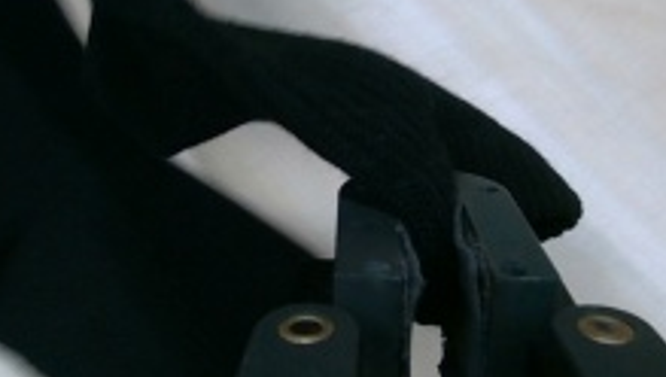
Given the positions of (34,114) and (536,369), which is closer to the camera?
(536,369)

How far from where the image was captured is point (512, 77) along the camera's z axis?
209mm

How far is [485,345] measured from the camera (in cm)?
7.8

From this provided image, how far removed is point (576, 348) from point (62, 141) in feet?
0.597

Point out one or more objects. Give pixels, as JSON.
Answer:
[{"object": "knit", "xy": [387, 126]}]

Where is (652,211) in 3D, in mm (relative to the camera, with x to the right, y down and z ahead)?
(95, 7, 192)

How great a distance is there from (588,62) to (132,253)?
6.02 inches

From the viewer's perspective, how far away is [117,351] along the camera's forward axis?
186 mm

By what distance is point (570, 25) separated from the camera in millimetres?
213

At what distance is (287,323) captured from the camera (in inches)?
2.95

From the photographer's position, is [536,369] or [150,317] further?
[150,317]

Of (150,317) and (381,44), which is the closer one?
(150,317)

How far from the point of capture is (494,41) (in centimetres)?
21.4

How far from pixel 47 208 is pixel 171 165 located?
39 mm

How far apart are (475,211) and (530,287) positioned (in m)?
0.020

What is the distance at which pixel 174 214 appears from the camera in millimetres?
199

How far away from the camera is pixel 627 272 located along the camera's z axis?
7.36 inches

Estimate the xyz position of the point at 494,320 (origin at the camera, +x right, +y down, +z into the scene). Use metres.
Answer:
(0.019, 0.015, 0.076)
